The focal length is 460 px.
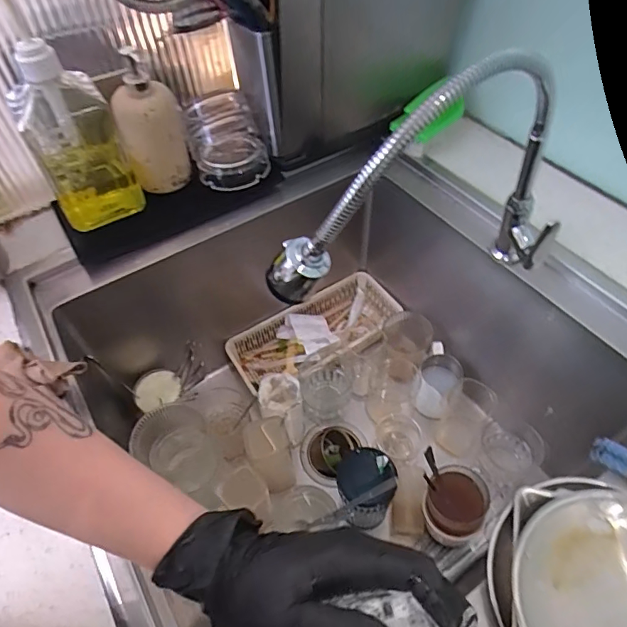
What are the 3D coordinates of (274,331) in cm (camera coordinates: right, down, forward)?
(-7.0, 3.3, 83.2)

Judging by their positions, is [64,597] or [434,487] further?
[434,487]

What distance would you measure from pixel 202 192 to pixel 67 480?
475mm

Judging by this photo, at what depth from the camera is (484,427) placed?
670mm

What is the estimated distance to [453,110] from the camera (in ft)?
2.28

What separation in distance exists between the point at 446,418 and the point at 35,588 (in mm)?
578

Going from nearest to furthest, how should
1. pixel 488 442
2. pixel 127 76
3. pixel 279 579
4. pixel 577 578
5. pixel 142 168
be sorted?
pixel 279 579 → pixel 577 578 → pixel 127 76 → pixel 142 168 → pixel 488 442

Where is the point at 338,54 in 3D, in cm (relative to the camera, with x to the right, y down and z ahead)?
(3.3, -33.4, 59.5)

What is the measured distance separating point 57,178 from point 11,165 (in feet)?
0.29

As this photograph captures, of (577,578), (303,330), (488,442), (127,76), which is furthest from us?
(303,330)

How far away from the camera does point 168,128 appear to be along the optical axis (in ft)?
2.05

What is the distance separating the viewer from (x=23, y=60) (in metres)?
0.50

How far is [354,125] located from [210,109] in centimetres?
21.4

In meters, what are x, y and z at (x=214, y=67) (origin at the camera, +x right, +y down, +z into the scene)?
(-0.148, -0.367, 0.688)

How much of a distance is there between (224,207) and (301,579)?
526 mm

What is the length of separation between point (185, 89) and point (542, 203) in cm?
59.0

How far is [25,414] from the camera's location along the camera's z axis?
278 millimetres

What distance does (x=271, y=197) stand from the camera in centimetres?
66.9

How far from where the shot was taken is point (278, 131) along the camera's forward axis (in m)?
0.64

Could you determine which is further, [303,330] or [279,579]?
[303,330]

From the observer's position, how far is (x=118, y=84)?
600 millimetres

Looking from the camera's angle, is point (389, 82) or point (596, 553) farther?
point (389, 82)

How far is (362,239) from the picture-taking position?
0.81 metres
